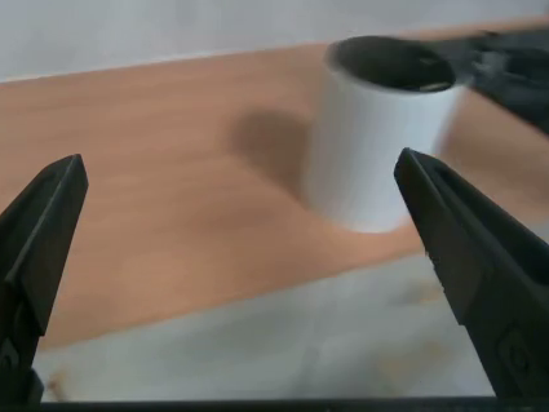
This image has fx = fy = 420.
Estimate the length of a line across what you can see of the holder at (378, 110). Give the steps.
Real size ≈ 23.4 cm
Endpoints: (333, 218), (409, 40)
Apparent size = √((409 - 333)² + (218 - 40)²) = 194 px
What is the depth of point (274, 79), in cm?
83.2
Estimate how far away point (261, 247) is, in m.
0.508
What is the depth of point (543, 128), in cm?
72.9
